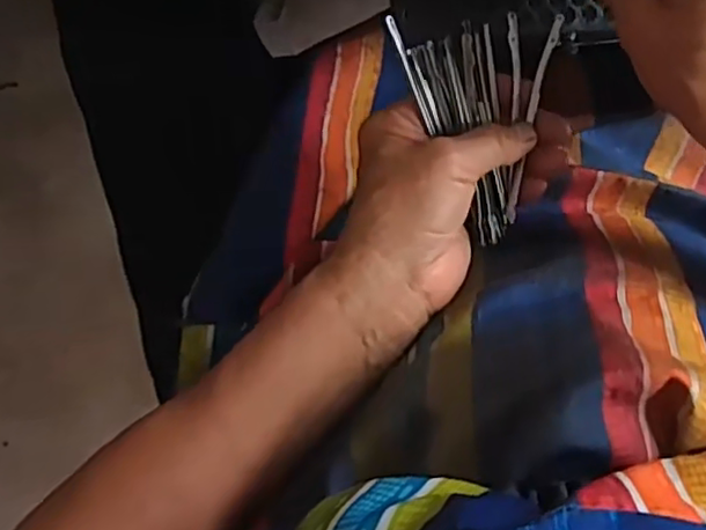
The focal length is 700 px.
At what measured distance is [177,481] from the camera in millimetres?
310

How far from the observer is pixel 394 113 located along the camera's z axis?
33.6cm

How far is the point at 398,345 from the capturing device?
1.063ft

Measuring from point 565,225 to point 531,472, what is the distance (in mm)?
161

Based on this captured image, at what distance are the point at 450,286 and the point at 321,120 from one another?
210 mm

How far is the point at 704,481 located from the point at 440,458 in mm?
96

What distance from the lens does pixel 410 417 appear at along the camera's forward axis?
28.3 centimetres

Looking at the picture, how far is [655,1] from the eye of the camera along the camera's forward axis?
0.258 m

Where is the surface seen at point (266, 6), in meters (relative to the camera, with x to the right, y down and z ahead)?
(-0.107, -0.340, 0.919)

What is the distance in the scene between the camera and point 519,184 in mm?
351

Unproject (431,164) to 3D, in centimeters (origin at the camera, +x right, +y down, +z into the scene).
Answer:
(3.6, -4.5, 30.6)

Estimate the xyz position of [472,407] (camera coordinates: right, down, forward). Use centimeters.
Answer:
(4.8, 5.3, 27.2)

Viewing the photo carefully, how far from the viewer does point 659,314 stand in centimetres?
29.3

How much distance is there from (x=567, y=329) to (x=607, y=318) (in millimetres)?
21

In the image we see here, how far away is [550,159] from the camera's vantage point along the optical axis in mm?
341

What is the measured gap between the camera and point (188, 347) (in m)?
0.435
